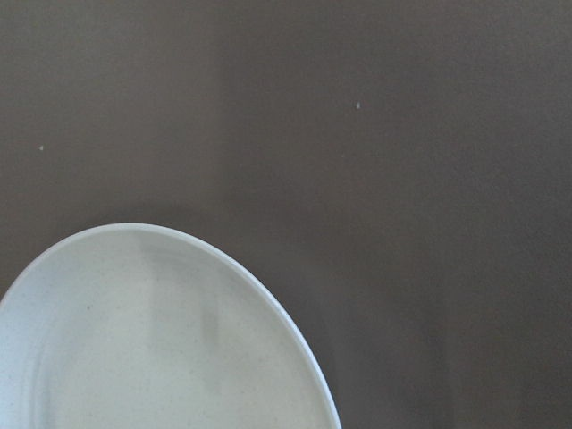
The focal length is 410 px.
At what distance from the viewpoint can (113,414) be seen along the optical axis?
0.670ft

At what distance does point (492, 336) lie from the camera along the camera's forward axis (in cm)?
15.0

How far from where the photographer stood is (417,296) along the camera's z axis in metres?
0.16

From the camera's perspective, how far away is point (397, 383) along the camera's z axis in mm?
161

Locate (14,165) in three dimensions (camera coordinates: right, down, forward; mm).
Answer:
(-162, -28, 244)

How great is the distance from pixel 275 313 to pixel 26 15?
0.771 ft

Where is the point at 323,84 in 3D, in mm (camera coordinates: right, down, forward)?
(16, -55, 177)

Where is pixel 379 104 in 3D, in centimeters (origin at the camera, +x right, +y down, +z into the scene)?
(3.7, -4.4, 16.8)

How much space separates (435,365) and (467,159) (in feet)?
0.26

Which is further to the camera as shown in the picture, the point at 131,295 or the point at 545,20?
the point at 131,295

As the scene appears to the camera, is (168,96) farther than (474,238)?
Yes

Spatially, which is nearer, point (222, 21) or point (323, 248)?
point (323, 248)

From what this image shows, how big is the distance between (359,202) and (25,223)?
0.640 ft

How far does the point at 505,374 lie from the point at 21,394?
235 mm

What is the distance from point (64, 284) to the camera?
202 mm

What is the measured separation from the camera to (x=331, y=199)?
0.569 feet

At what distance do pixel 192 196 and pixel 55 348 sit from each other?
109 millimetres

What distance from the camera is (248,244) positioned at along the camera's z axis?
187 mm

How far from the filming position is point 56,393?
0.22 metres

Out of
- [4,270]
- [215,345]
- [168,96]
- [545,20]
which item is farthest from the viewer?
[4,270]

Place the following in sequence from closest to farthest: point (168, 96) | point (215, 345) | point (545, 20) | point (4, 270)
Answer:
1. point (545, 20)
2. point (215, 345)
3. point (168, 96)
4. point (4, 270)

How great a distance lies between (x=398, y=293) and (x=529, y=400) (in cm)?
5.7

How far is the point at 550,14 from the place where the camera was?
0.15 m
